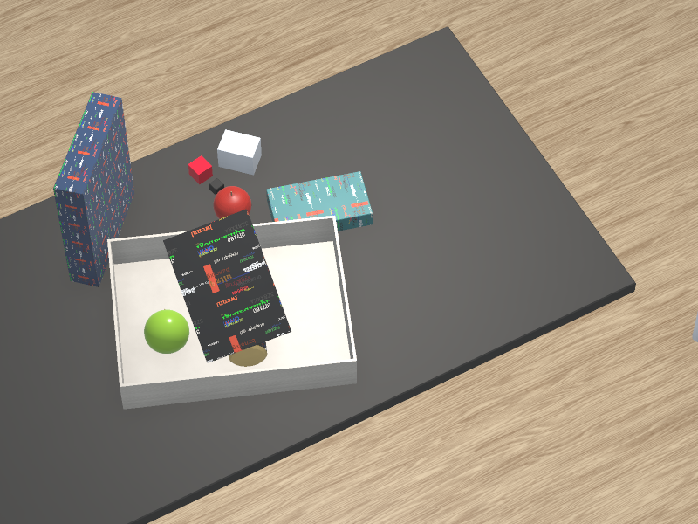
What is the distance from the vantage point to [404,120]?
430.7 cm

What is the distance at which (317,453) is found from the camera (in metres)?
4.88

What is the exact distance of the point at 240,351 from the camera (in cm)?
396.3

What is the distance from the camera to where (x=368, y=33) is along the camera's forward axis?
5.50 meters

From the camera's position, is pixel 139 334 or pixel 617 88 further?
pixel 617 88

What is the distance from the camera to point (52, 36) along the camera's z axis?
550.1 cm

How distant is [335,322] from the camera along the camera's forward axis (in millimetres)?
4061

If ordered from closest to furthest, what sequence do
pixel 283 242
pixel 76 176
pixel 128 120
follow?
pixel 76 176 → pixel 283 242 → pixel 128 120

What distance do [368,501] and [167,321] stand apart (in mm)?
996

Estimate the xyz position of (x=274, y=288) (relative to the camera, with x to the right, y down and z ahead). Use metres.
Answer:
(-0.126, 0.045, 3.947)

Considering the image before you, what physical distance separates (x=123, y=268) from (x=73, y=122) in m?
1.30

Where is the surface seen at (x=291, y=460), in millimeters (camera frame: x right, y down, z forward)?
(-119, 414, 4871)

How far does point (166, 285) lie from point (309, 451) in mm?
889

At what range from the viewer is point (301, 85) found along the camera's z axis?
5419 mm

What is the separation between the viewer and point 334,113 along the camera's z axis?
14.160ft

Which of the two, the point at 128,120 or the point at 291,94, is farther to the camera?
the point at 128,120

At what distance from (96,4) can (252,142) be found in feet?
4.80
